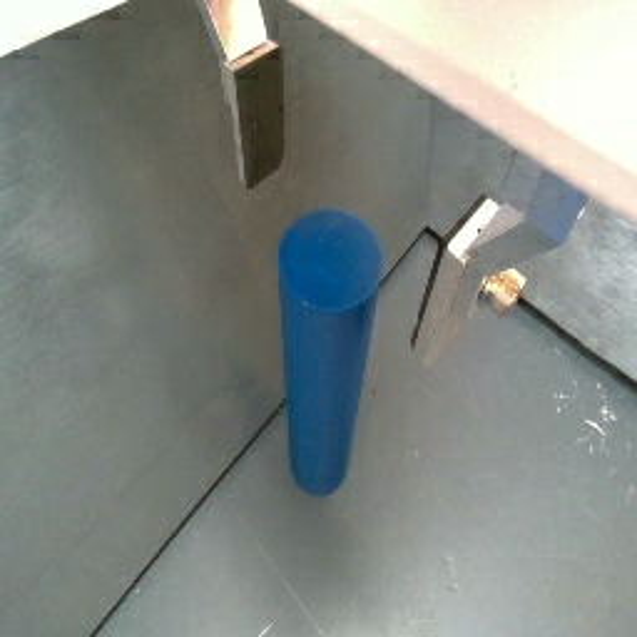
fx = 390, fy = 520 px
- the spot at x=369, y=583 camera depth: 23.4 cm
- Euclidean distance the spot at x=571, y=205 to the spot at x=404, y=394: 21.5 cm
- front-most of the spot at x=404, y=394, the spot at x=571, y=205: the spot at x=571, y=205
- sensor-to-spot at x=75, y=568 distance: 20.9 cm
